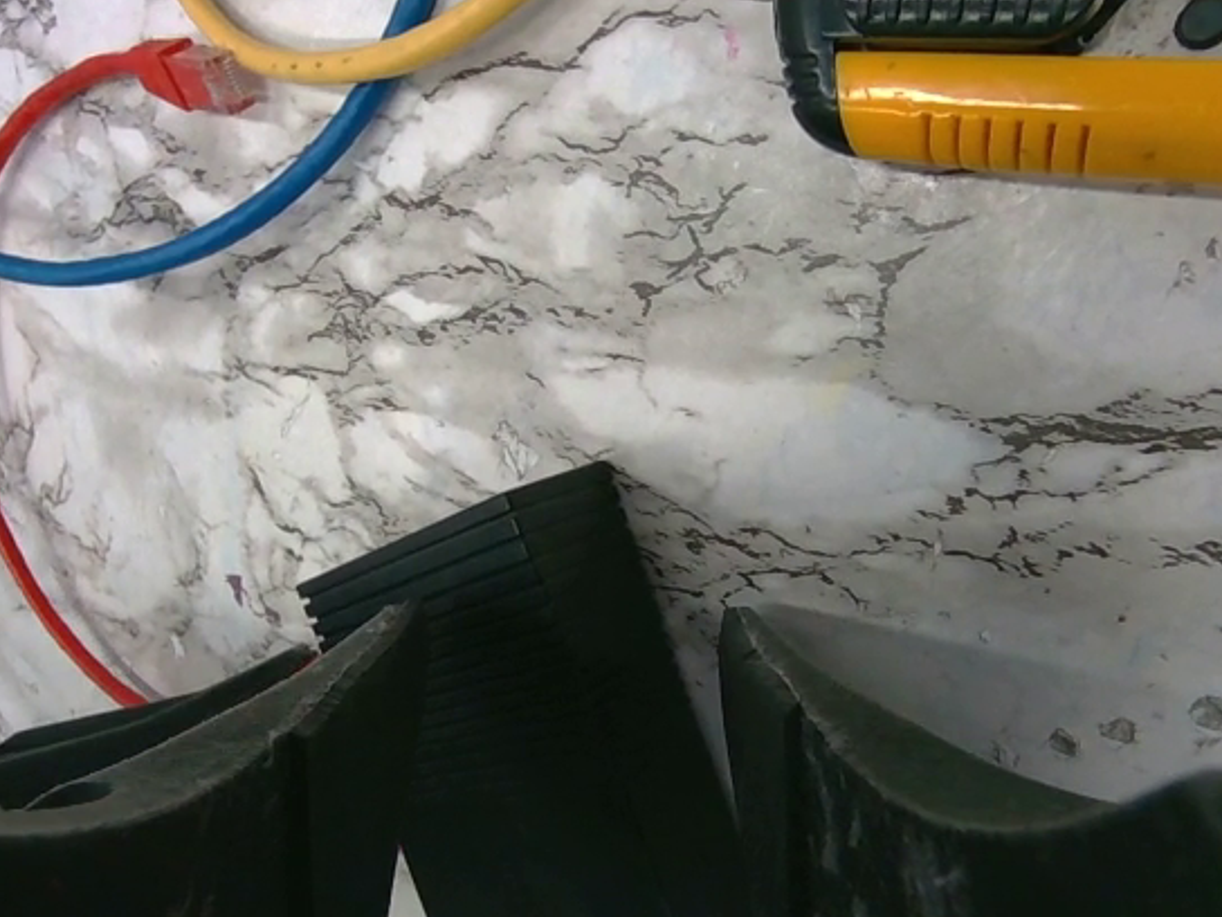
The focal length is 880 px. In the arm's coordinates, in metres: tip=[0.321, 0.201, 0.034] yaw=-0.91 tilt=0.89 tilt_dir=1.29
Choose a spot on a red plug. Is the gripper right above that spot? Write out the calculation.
Red plug: pixel (196, 77)
Where the gripper would land: (570, 627)
Error right in the image: about -0.100 m
Error up in the image: about 0.106 m
Image right, in the arm's axes = (cos(yaw), sin(yaw)) = (cos(-0.91), sin(-0.91)) = (0.614, -0.790)
Image up, in the arm's axes = (-sin(yaw), cos(yaw)) = (0.790, 0.614)
Move = error right * image right + error up * image up = -0.100 * (0.614, -0.790) + 0.106 * (0.790, 0.614) = (0.022, 0.144) m
Goal = tip + move = (0.321, 0.201) + (0.022, 0.144) = (0.343, 0.345) m
Length of the move = sqrt(0.022^2 + 0.144^2) = 0.146 m
Lined up (within 0.02 m)? 0.146 >= 0.02, so no
